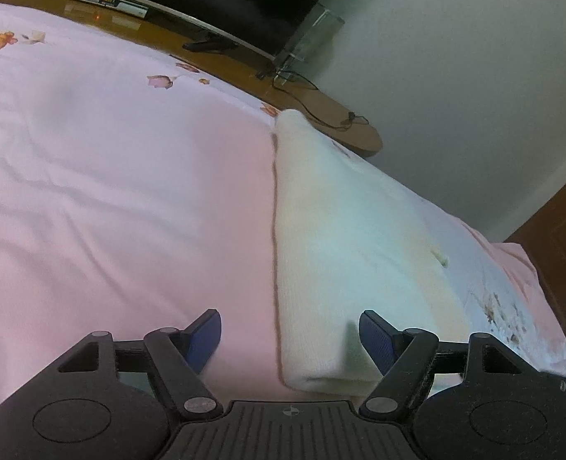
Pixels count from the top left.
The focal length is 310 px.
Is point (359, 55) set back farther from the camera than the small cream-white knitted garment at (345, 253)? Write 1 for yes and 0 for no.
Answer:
1
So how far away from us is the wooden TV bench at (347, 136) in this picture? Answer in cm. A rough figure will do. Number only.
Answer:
88
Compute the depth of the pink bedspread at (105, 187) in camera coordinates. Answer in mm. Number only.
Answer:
173
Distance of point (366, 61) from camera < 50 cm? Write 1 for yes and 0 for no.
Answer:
0
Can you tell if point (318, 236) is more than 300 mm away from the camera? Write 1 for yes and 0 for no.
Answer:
0
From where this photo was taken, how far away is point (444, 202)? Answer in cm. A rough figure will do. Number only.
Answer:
153
